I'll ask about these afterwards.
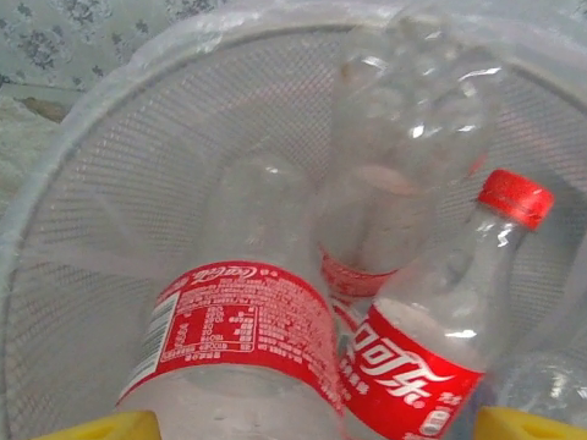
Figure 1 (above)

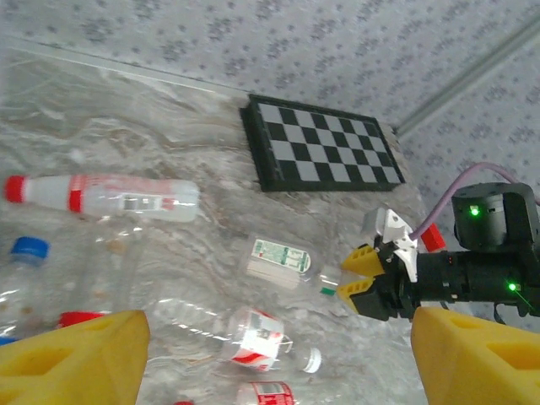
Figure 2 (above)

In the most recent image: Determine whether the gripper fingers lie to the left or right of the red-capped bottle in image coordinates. right
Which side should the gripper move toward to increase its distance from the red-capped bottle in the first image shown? left
